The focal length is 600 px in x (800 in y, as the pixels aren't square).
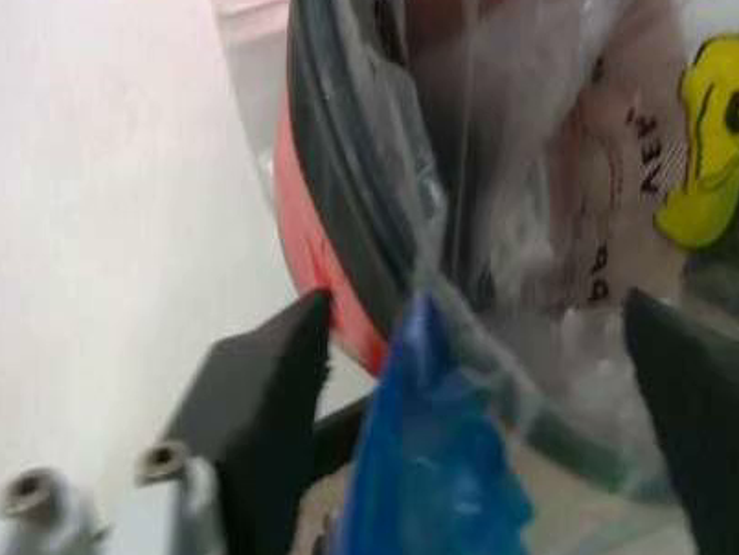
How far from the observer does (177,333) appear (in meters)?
0.480

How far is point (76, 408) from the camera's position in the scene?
1.548 ft

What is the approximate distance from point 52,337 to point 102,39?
16.4 cm

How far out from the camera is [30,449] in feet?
1.541

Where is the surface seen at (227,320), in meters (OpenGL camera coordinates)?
(-0.113, -0.027, -0.491)

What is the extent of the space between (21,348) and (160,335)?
0.091m

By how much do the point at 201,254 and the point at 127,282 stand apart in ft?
0.174

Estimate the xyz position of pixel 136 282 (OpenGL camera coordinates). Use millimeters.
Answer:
(-169, -3, -455)

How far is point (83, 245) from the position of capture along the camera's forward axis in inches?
17.05

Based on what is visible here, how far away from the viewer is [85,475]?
1.621ft

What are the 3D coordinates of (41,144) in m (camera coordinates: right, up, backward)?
(-0.207, 0.063, -0.403)

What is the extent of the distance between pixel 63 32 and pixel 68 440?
231 millimetres

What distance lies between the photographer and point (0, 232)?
1.351ft

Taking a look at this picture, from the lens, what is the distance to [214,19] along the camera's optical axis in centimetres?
41.1

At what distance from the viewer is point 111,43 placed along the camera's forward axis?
1.302 feet

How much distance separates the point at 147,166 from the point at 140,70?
0.049 m

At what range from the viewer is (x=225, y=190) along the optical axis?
0.454 meters
